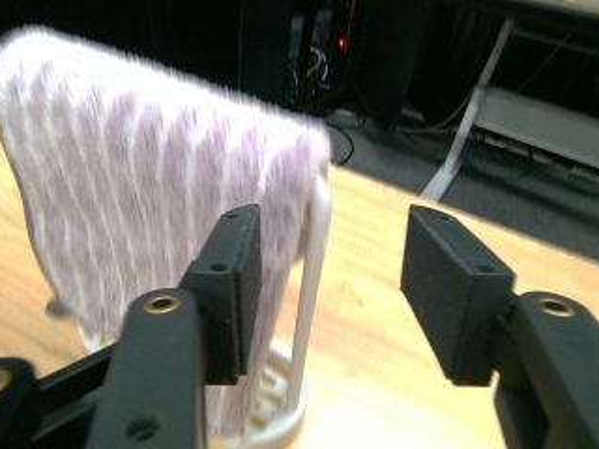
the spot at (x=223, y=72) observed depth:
143.8cm
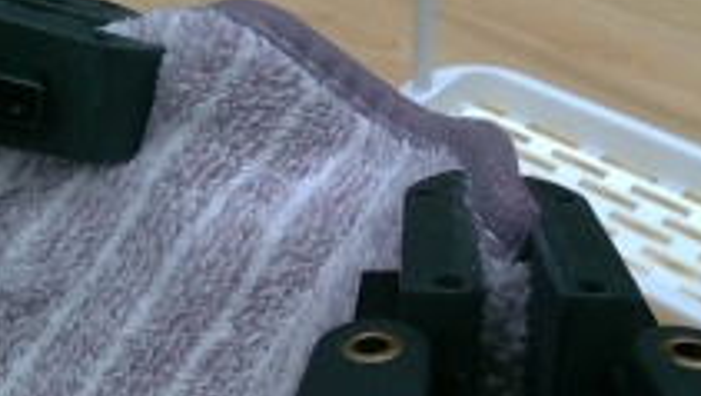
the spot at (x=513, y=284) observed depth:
9.1cm
